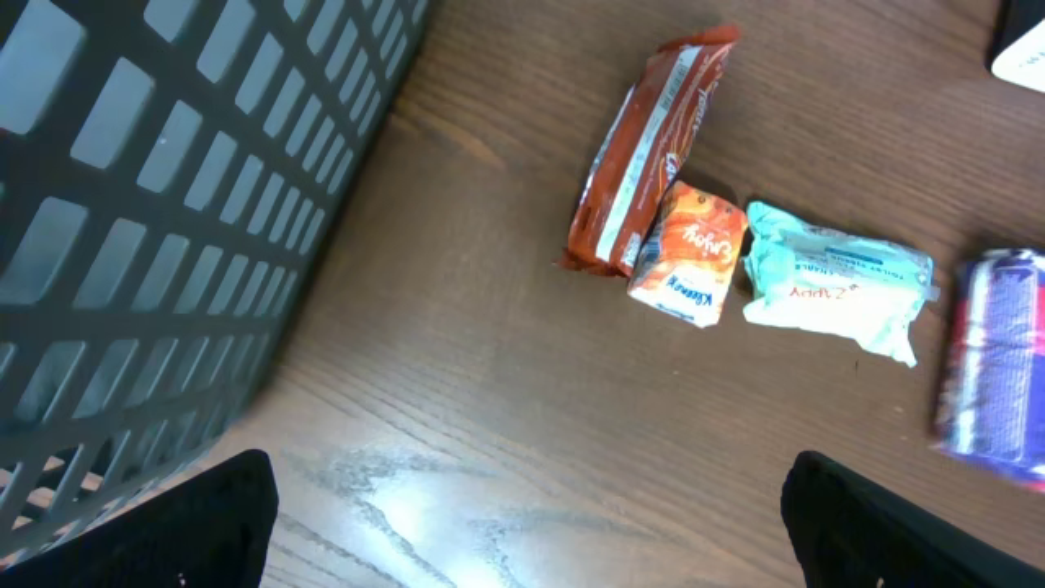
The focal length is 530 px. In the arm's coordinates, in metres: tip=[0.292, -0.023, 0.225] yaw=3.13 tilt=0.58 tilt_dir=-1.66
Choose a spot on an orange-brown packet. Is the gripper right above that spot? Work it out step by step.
Orange-brown packet: pixel (644, 152)
Where the gripper would land: (505, 394)
Gap right in the picture ≈ 0.079 m
Gap up in the picture ≈ 0.142 m
Picture right, in the arm's axes = (cos(yaw), sin(yaw)) = (cos(3.13), sin(3.13)) = (-1.000, 0.012)
Picture up, in the arm's axes = (-sin(yaw), cos(yaw)) = (-0.012, -1.000)
Move = gap right × picture right + gap up × picture up = 0.079 × (-1.000, 0.012) + 0.142 × (-0.012, -1.000) = (-0.081, -0.141) m
New position = tip + move = (0.292, -0.023) + (-0.081, -0.141) = (0.211, -0.164) m
Distance to move = √((-0.081)² + (-0.141)²) = 0.163 m
Lined up (within 0.02 m)? 0.163 ≥ 0.02, so no
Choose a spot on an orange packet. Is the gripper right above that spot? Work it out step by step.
Orange packet: pixel (691, 247)
Where the gripper would land: (505, 394)
Gap right in the picture ≈ 0.105 m
Gap up in the picture ≈ 0.085 m
Picture right, in the arm's axes = (cos(yaw), sin(yaw)) = (cos(3.13), sin(3.13)) = (-1.000, 0.012)
Picture up, in the arm's axes = (-sin(yaw), cos(yaw)) = (-0.012, -1.000)
Move = gap right × picture right + gap up × picture up = 0.105 × (-1.000, 0.012) + 0.085 × (-0.012, -1.000) = (-0.106, -0.084) m
New position = tip + move = (0.292, -0.023) + (-0.106, -0.084) = (0.186, -0.107) m
Distance to move = √((-0.106)² + (-0.084)²) = 0.135 m
Lined up (within 0.02 m)? 0.135 ≥ 0.02, so no
